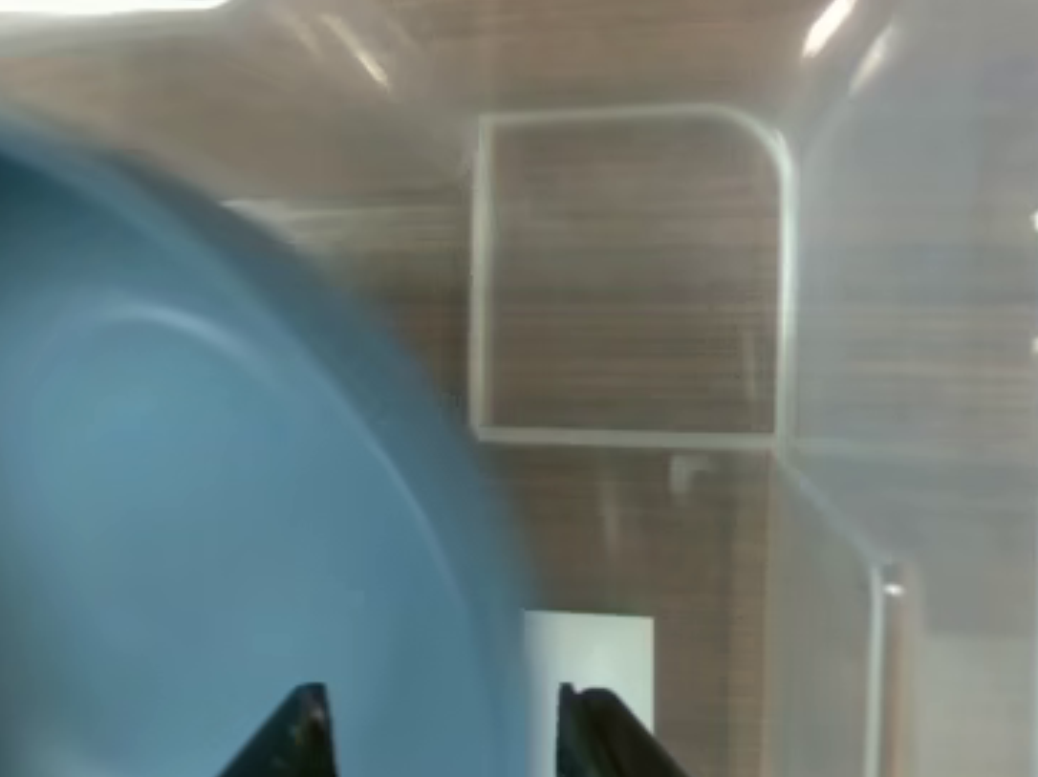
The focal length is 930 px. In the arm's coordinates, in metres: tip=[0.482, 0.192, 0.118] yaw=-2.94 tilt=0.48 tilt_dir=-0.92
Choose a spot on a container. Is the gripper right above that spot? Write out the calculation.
Container: at (712, 133)
Going straight down, the gripper lands at: (590, 536)
Gap right in the image ≈ 0.027 m
Gap up in the image ≈ 0.093 m
Image right, in the arm's axes = (cos(yaw), sin(yaw)) = (cos(-2.94), sin(-2.94)) = (-0.980, -0.200)
Image up, in the arm's axes = (-sin(yaw), cos(yaw)) = (0.200, -0.980)
Move = gap right × image right + gap up × image up = 0.027 × (-0.980, -0.200) + 0.093 × (0.200, -0.980) = (-0.008, -0.097) m
New position = tip + move = (0.482, 0.192) + (-0.008, -0.097) = (0.474, 0.095) m
Length of the move = √((-0.008)² + (-0.097)²) = 0.097 m
Lined up (within 0.02 m)? 0.097 ≥ 0.02, so no
